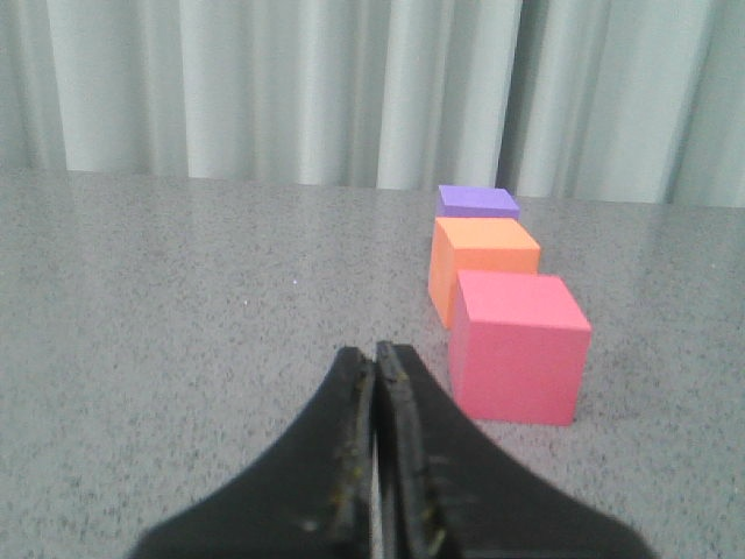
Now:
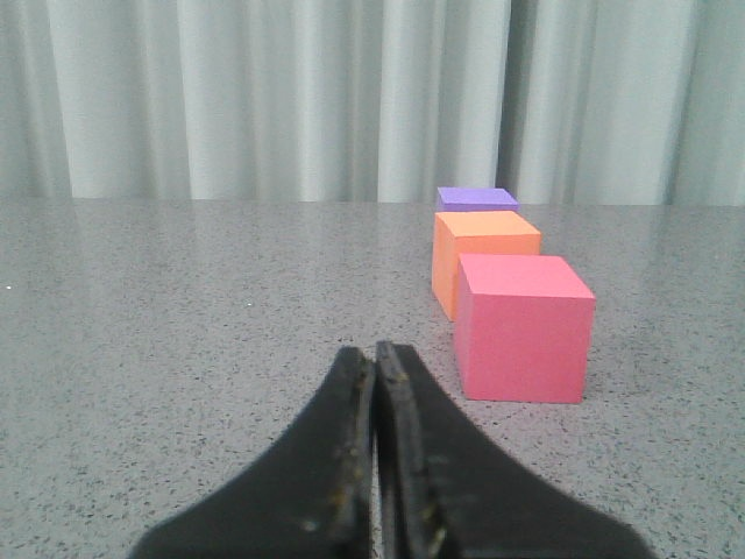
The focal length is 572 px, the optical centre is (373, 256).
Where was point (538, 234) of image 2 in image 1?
[537, 248]
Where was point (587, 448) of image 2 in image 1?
[574, 476]
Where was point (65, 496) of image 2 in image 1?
[59, 510]
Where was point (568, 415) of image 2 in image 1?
[558, 438]
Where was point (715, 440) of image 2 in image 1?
[699, 472]
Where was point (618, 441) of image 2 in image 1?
[605, 469]
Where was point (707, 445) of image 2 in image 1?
[691, 476]
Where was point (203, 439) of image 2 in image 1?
[196, 452]
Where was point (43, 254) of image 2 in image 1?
[37, 235]
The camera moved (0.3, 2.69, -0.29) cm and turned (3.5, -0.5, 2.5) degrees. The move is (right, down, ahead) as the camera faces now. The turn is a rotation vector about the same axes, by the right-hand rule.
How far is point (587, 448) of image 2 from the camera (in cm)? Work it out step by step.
Same point in image 1: (574, 476)
Lens distortion: small
Without the rotation = (574, 476) rotated by (-3.5, 0.5, -2.5) degrees = (595, 508)
Shift in y = 508 - 448 = 60 px
Pixels from centre = 508 - 256 = 252 px
Depth = (focal length · move down - pixels from centre · move ahead) / shift = (572 · 2.69 - 252 · (-0.29)) / 60 = (1538.68 - (-73.08)) / 60 = 1611.76 / 60 = 26.9 cm
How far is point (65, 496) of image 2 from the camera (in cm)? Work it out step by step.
Same point in image 1: (59, 510)
Lens distortion: small
Without the rotation = (59, 510) rotated by (-3.5, 0.5, -2.5) degrees = (68, 566)
Shift in y = 566 - 496 = 70 px
Pixels from centre = 566 - 256 = 310 px
Depth = (focal length · move down - pixels from centre · move ahead) / shift = (572 · 2.69 - 310 · (-0.29)) / 70 = (1538.68 - (-89.9)) / 70 = 1628.58 / 70 = 23.3 cm
